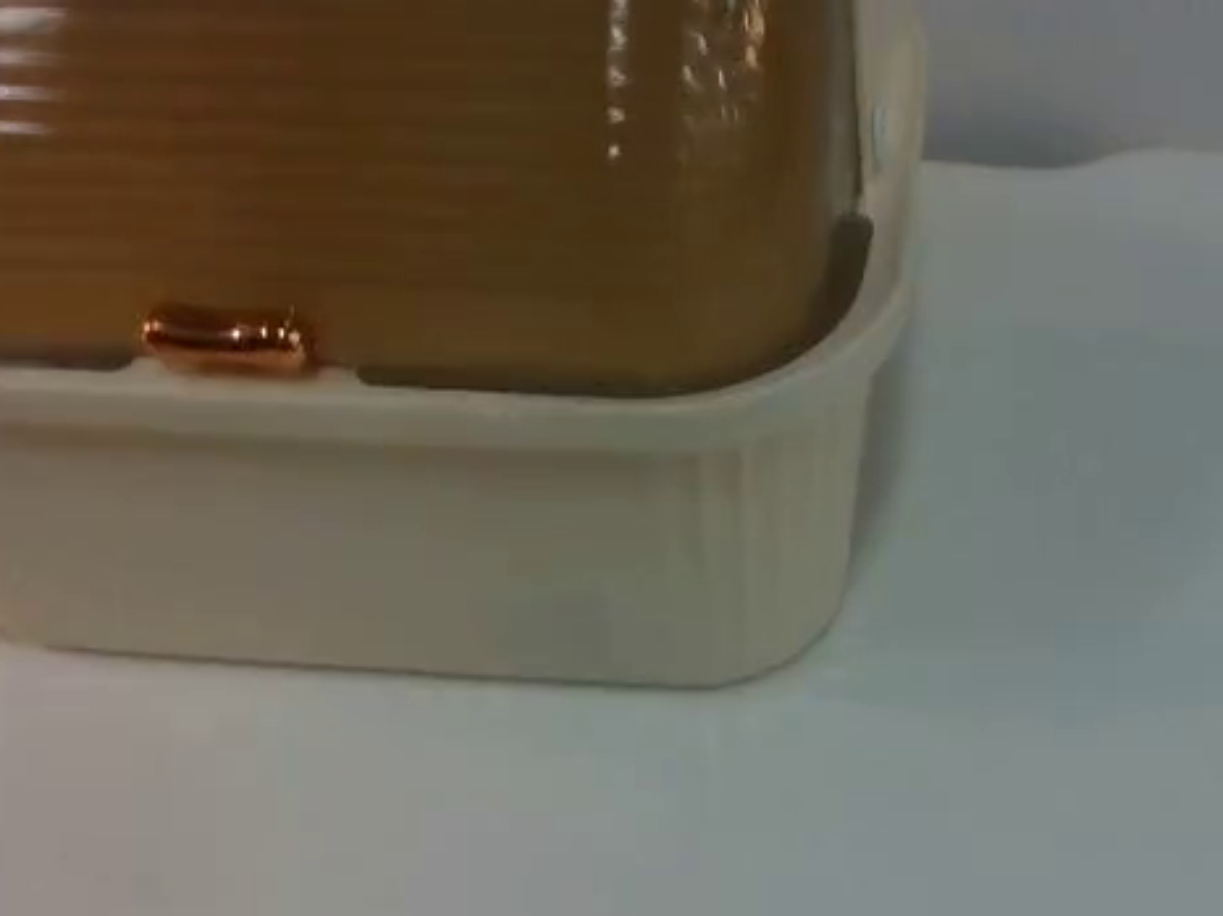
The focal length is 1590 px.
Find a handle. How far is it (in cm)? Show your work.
Location: (221, 337)
Opposite edges: (141, 335), (314, 351)
Apparent size = √((314 − 141)² + (351 − 335)²) = 174 px
Physical size ≈ 4.3 cm
Depth = focal length × physical size ÷ apparent size = 1590 × 4.3 ÷ 174 = 39.3 cm
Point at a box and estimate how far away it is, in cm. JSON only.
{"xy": [492, 555], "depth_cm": 46.7}
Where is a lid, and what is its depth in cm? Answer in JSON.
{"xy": [413, 177], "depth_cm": 40.6}
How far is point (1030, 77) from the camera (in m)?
0.728
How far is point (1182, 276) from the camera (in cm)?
67.0
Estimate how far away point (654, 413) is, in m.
0.412
